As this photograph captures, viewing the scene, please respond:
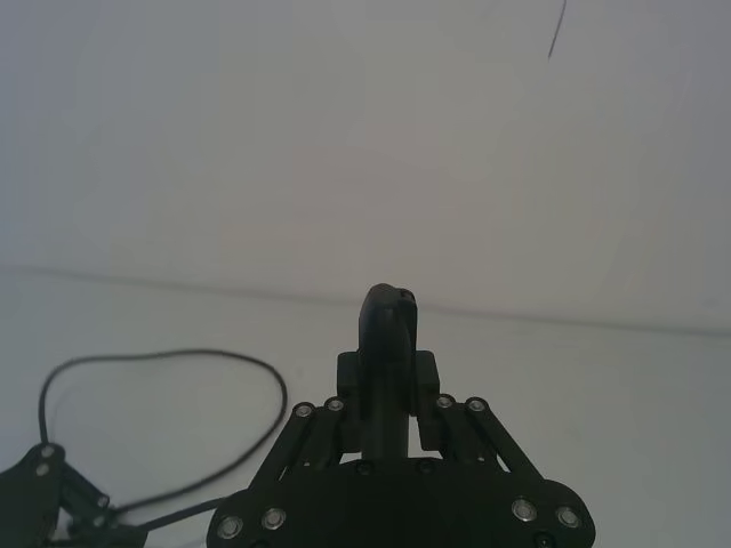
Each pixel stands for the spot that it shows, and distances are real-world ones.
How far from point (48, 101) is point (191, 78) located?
20.3 cm

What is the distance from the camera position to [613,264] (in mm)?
593

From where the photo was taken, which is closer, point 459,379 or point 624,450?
point 624,450

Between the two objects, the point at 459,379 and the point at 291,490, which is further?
the point at 459,379

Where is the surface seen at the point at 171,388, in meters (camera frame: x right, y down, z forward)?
(-0.202, 0.121, 0.473)

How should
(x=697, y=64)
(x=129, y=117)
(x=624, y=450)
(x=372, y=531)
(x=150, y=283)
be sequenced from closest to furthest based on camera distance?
(x=372, y=531), (x=624, y=450), (x=697, y=64), (x=129, y=117), (x=150, y=283)

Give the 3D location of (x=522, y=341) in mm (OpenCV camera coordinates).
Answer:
(198, 84, 556)

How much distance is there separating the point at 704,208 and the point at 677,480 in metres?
0.33

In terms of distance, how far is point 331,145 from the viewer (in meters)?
0.56

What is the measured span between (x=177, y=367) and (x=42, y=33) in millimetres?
435

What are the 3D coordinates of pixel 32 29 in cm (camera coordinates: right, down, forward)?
(-39.8, -29.6, 53.8)

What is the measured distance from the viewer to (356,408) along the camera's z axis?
0.15m

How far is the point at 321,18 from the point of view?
1.621 ft

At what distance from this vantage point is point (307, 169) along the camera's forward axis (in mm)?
583

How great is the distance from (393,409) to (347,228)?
475 mm

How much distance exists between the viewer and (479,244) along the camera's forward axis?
60.0 cm

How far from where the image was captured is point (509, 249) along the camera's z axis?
0.60 meters

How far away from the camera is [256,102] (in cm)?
55.0

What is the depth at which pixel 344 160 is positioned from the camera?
22.43 inches

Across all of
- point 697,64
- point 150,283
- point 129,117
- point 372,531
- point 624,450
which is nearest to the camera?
point 372,531

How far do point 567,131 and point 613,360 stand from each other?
0.903ft

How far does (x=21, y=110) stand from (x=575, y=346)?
77.9cm

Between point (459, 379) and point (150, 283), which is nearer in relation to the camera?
point (459, 379)
